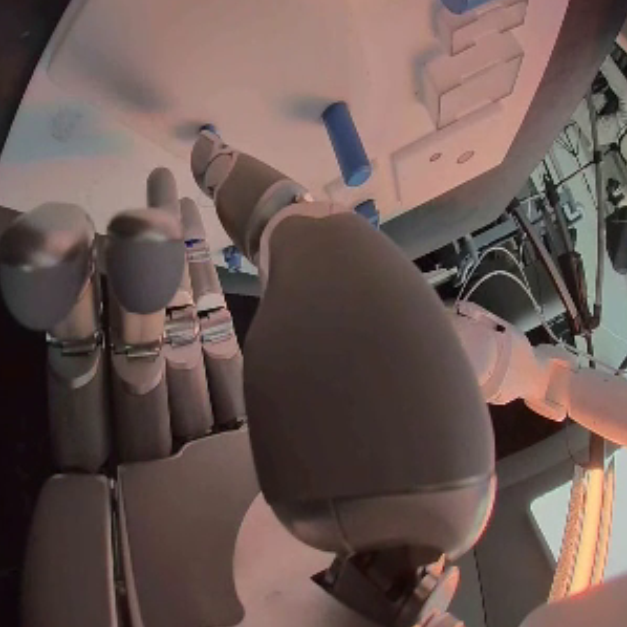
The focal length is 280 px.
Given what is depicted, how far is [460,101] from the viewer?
0.522 ft

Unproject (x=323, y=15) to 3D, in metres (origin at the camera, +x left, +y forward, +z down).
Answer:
(-0.010, 0.097, -0.105)

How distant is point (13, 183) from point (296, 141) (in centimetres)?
19.2

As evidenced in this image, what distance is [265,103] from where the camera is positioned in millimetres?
131

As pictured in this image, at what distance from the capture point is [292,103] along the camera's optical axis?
0.14m

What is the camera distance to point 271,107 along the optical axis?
13.6 cm

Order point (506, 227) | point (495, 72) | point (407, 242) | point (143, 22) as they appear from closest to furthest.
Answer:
point (143, 22)
point (495, 72)
point (407, 242)
point (506, 227)

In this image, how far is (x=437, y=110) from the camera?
158mm

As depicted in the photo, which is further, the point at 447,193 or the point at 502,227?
the point at 502,227

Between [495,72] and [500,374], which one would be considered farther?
[500,374]

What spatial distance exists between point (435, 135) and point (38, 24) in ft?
0.91

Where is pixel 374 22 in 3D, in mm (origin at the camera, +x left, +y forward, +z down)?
(-36, 109, -113)

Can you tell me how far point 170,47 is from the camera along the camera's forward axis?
0.08 meters

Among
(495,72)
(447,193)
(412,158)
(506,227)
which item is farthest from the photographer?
(506,227)

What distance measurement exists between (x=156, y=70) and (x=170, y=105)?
20 mm

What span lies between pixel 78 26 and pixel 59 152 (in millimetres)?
80

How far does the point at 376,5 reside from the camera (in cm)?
10.0

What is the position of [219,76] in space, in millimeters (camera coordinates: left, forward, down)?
(41, 105, -88)

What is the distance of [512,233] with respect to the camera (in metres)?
1.31

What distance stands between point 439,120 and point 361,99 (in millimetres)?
58

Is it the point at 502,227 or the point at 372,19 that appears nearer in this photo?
the point at 372,19

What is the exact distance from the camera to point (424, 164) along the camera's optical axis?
256mm

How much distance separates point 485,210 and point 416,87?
20.30 inches
